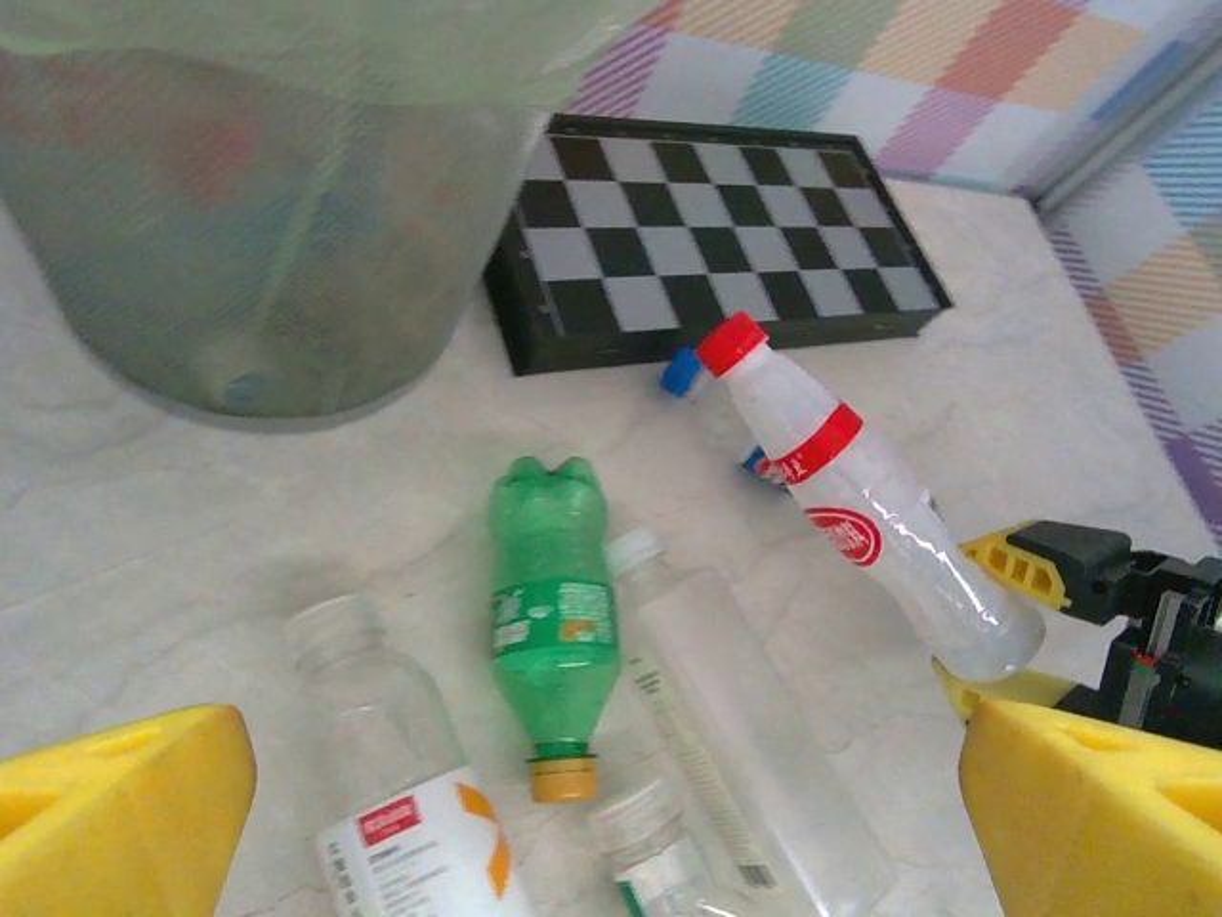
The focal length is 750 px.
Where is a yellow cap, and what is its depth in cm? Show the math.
Location: (564, 782)
Edge pixels: (531, 779), (596, 779)
Span in pixels = 596 - 531 = 65 px
Actual span ≈ 2.9 cm
Depth = focal length × actual span / span in pixels = 750 × 2.9 / 65 = 33.5 cm
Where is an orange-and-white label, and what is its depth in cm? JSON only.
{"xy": [401, 812], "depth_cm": 27.5}
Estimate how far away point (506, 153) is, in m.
0.30
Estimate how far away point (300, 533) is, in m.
0.37
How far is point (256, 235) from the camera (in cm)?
27.1
